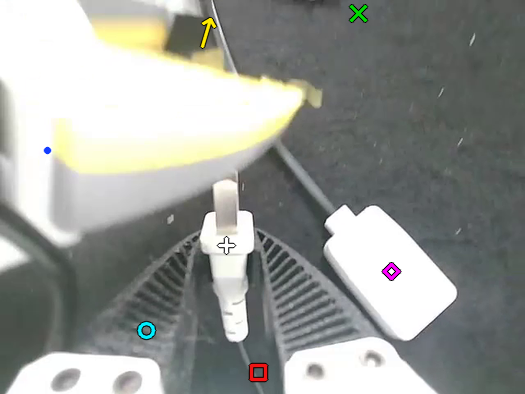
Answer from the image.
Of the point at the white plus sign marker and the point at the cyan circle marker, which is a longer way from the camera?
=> The point at the white plus sign marker.
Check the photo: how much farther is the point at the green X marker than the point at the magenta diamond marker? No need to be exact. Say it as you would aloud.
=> Six centimetres.
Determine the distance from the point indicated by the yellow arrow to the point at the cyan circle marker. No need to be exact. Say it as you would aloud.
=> Seventeen centimetres.
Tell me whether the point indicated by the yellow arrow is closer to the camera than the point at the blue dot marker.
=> No.
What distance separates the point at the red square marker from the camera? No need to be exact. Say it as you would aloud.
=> Sixteen centimetres.
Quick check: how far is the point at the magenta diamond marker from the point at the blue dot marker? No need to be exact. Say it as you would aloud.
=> Thirteen centimetres.
